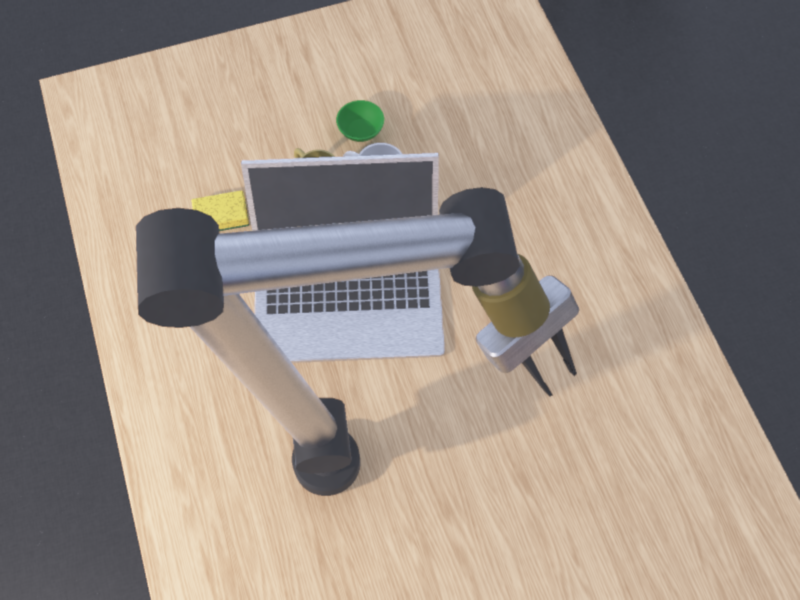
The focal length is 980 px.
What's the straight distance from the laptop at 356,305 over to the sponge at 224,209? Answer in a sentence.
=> The direct distance between the laptop at 356,305 and the sponge at 224,209 works out to 0.28 m.
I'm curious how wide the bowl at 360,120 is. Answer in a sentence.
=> A gripper closing on the bowl at 360,120 needs an opening of about 0.08 m.
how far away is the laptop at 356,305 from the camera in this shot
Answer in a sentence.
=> The laptop at 356,305 sits 1.59 m from the camera.
